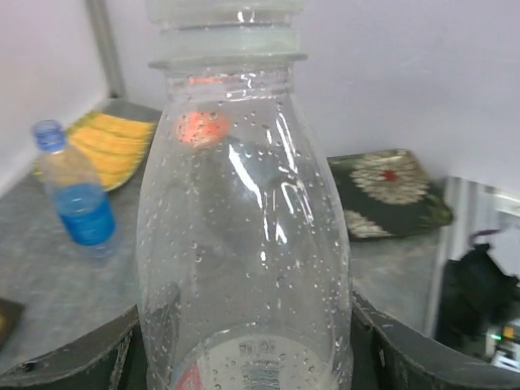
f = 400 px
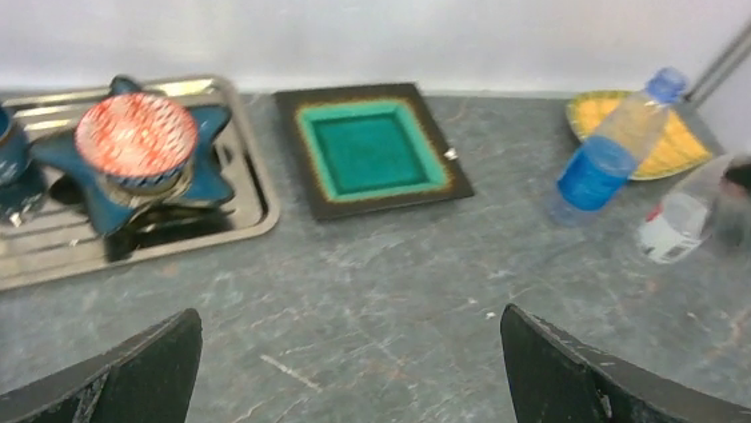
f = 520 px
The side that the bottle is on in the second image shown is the right.
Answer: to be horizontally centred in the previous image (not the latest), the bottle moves right.
